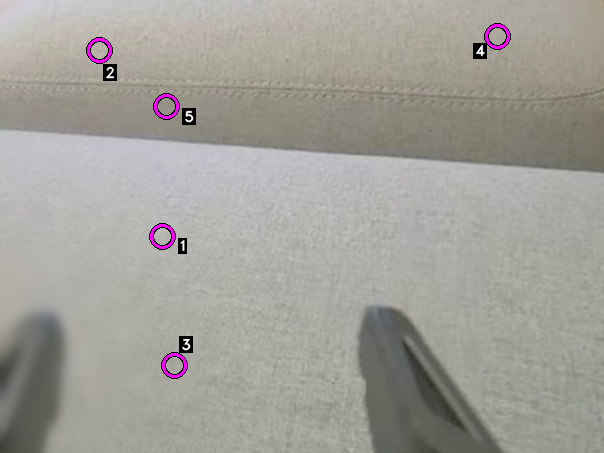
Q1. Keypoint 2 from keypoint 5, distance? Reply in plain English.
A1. Straight line: 8.1 cm.

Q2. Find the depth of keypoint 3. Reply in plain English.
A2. Roughly 24.1 cm from the viewpoint.

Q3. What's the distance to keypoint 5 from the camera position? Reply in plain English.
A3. 56.4 cm.

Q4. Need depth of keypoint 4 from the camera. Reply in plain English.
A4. 58.0 cm from the camera.

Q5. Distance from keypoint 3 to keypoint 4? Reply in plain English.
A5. They're about 42.9 cm apart.

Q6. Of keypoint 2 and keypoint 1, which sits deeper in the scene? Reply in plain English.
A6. Keypoint 2 lies farther out.

